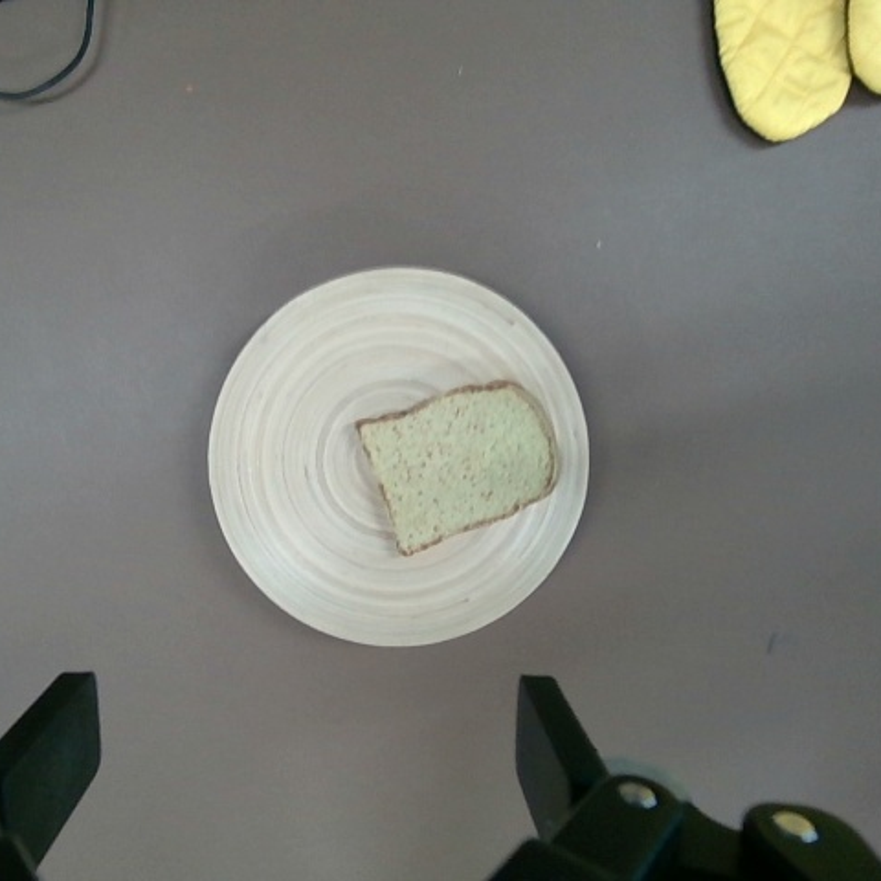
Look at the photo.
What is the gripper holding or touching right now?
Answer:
Nothing; it is empty.
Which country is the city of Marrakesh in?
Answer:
Marrakesh is in Morocco.
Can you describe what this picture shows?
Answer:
A slice of bread sits on a round, pale plate on a grey surface, with part of a yellow quilted item and a dark cable near the top corners and black gripper fingers at the bottom.
check: width of the toast located at [461, 465] < 200 millimeters? Reply YES or NO.
Answer:
YES
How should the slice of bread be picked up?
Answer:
Gently, by its crust edges.
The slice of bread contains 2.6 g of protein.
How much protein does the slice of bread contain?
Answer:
The slice of bread contains 2.6 g of protein.
